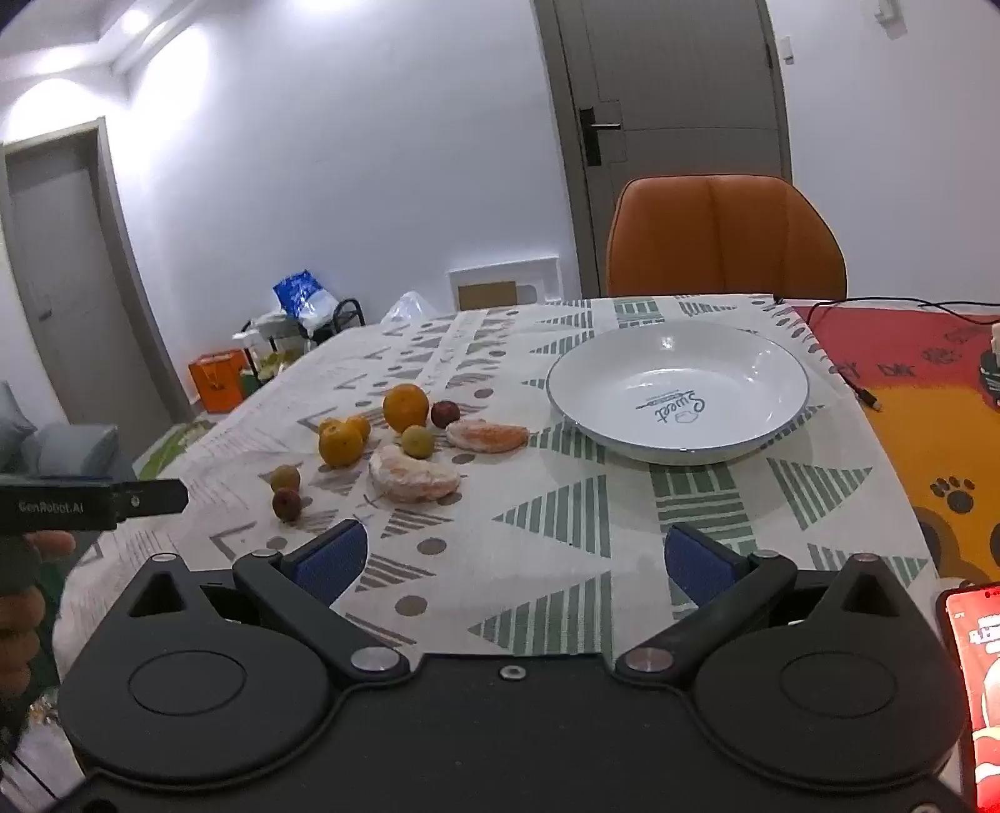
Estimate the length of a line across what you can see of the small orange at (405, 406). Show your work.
Physical size ≈ 4.1 cm
Opposite edges: (383, 414), (427, 399)
Size in pixels = √((427 − 383)² + (414 − 399)²) = 46 px
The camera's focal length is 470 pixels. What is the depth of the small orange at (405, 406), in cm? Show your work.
Distance from the camera = focal length × physical size / size in pixels = 470 × 4.1 / 46 = 41.9 cm
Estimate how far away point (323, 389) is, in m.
0.526
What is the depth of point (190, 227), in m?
1.969
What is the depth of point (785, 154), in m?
1.349
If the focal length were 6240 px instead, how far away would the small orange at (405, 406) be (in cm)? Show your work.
Distance from the camera = focal length × physical size / size in pixels = 6240 × 4.1 / 46 = 556.2 cm
